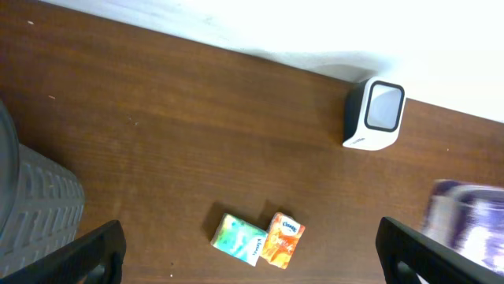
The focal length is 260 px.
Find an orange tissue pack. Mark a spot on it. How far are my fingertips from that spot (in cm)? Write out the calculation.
Where the fingertips would meet: pixel (250, 233), depth ≈ 9.5 cm
Orange tissue pack: pixel (286, 229), depth ≈ 41.3 cm
Ahead = object depth - fingertip depth = 41.3 - 9.5 = 31.8 cm
Right of the fingertips ≈ 5.5 cm
Down from the fingertips ≈ 10.7 cm
Distance = sqrt(ahead^2 + right^2 + down^2) = sqrt(31.8^2 + 5.5^2 + 10.7^2) = 34.0 cm
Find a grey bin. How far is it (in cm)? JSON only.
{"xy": [41, 188], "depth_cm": 22.1}
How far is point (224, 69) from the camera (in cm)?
47.4
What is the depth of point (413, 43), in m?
0.41
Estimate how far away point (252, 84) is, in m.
0.48
